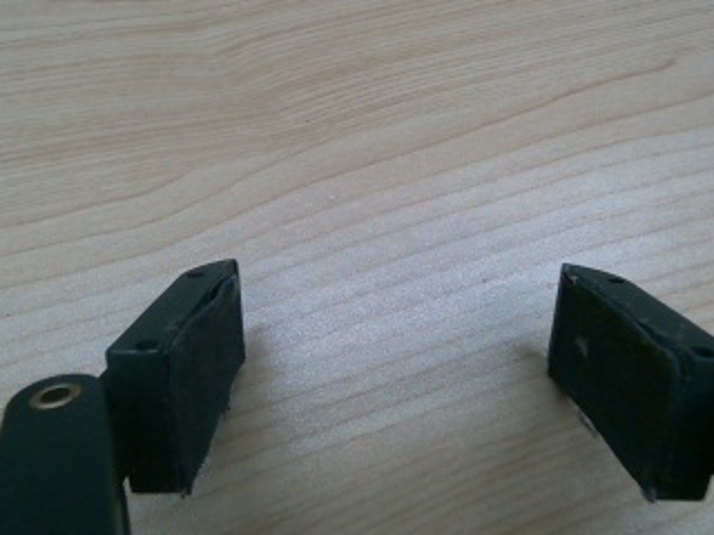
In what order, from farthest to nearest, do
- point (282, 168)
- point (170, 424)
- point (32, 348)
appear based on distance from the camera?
point (282, 168) → point (32, 348) → point (170, 424)

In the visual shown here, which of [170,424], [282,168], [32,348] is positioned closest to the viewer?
[170,424]

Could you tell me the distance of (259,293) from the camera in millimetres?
118

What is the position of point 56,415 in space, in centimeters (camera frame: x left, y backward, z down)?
(3.5, -5.6, 1.8)

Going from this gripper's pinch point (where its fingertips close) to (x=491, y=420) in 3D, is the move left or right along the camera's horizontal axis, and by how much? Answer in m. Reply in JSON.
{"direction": "right", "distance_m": 0.021}

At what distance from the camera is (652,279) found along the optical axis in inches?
4.74

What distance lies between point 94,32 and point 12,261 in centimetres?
8.9

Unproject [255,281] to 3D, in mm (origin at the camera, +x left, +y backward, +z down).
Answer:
(25, -119, 4)

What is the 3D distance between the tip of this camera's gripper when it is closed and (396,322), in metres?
0.007

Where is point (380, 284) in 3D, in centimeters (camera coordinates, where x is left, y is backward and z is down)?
(-0.6, -12.0, 0.4)

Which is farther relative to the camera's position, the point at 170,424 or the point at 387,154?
the point at 387,154

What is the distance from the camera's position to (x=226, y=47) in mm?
159

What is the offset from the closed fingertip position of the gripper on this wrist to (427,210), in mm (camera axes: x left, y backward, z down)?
(-10, -16, -22)

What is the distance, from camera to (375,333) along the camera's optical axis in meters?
0.114

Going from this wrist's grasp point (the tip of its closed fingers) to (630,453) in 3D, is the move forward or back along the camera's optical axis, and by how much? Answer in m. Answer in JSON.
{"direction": "back", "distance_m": 0.043}

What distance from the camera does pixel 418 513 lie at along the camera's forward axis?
98 millimetres

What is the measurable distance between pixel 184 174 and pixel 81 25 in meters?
0.080

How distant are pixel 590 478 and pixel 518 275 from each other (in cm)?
4.7

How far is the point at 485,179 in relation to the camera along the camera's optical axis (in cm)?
13.5

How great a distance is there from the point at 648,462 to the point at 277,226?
9.3 cm

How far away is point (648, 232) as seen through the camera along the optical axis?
12.7cm

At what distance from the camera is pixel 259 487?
0.324 ft

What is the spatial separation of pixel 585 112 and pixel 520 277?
0.208ft

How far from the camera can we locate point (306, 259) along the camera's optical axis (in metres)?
0.122

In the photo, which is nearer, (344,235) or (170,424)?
(170,424)

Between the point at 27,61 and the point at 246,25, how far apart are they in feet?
0.235

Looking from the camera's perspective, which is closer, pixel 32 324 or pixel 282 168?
pixel 32 324
